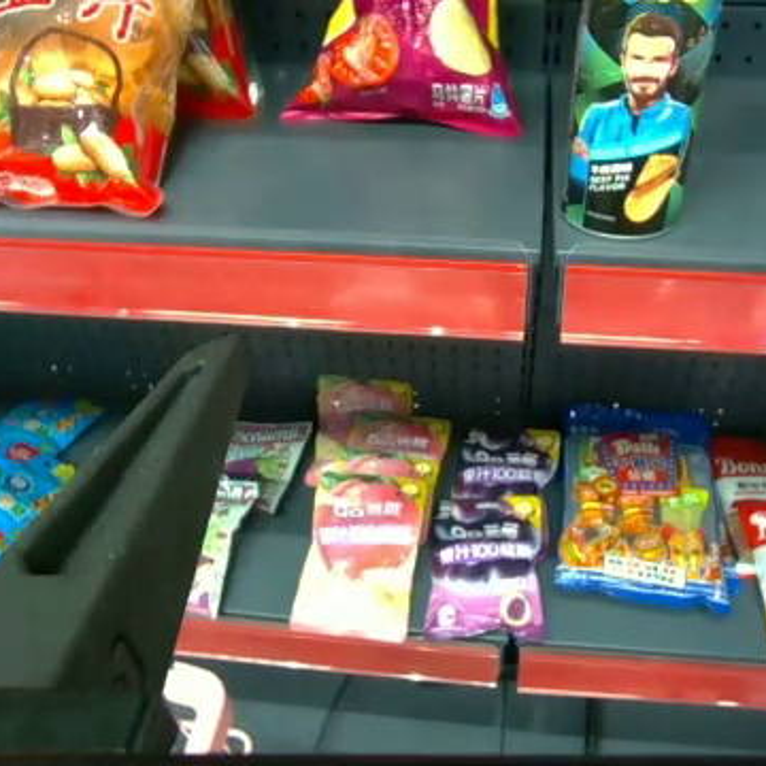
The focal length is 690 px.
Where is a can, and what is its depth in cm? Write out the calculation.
Position in the image: (647, 39)
Opposite edges: (572, 108), (697, 122)
Span in pixels = sqrt((697 - 572)**2 + (122 - 108)**2) = 126 px
Physical span ~ 6.1 cm
Distance from the camera = focal length * physical span / span in pixels = 690 * 6.1 / 126 = 33.4 cm
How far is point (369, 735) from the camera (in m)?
0.96
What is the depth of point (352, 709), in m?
0.98
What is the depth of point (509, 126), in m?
0.47
